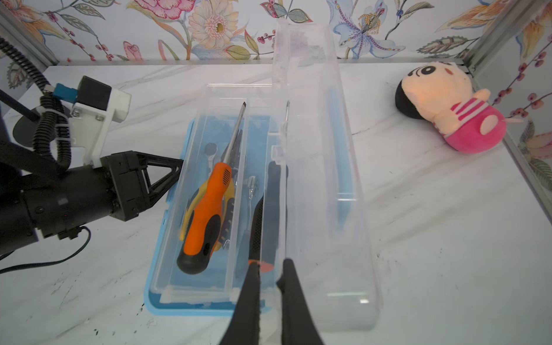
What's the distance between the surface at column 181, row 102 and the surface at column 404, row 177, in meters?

Approximately 0.490 m.

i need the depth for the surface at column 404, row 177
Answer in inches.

It's roughly 14.1 in from the lens.

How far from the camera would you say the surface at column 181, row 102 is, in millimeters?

455 mm or so.

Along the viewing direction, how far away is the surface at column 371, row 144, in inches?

Close to 15.3 in.

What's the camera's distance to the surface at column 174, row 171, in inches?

Maybe 10.6 in.

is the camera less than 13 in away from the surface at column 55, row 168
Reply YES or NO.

YES

